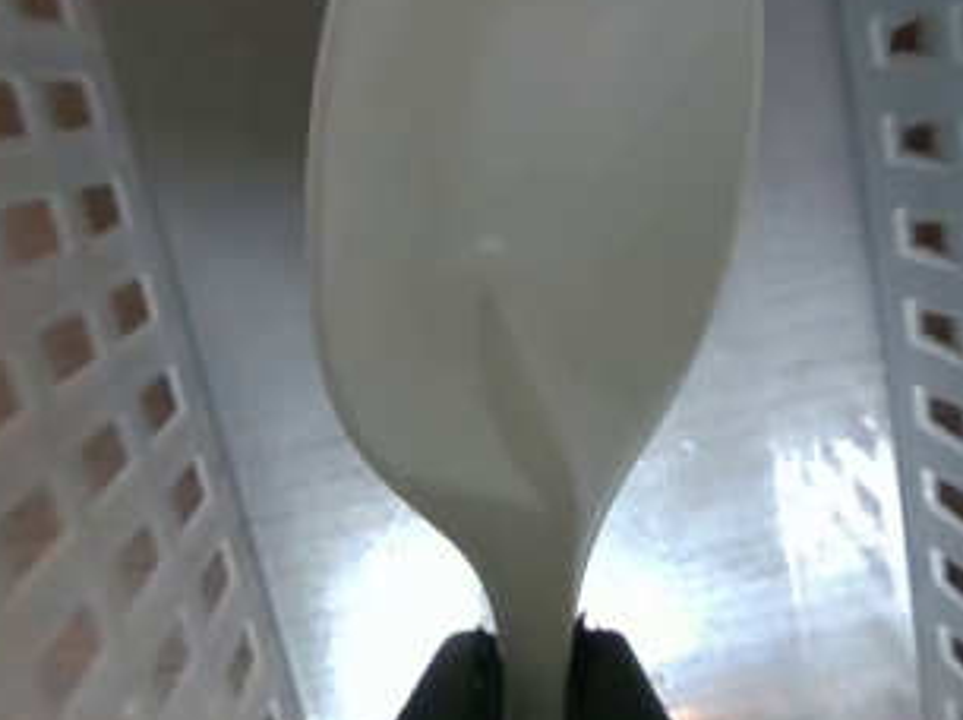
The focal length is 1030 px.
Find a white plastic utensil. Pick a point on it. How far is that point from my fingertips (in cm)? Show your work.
Where the fingertips would meet: at (510, 687), depth ≈ 9.5 cm
White plastic utensil: at (535, 80), depth ≈ 7.4 cm
Forward = object depth − fingertip depth = 7.4 − 9.5 = -2.1 cm
Right of the fingertips ≈ 0.2 cm
Down from the fingertips ≈ -5.1 cm
Straight-line distance = √(forward² + right² + down²) = √((-2.1)² + 0.2² + (-5.1)²) = 5.5 cm
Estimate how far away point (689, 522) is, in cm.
16.8
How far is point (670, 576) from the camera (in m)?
0.170
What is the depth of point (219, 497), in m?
0.154
